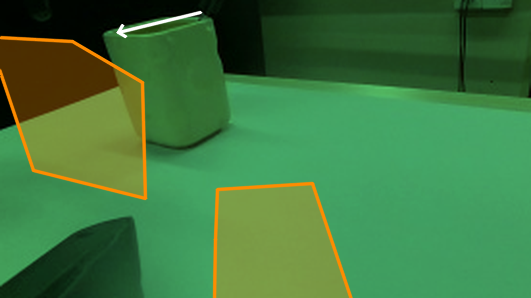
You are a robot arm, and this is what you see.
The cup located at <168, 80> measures 95 mm across.
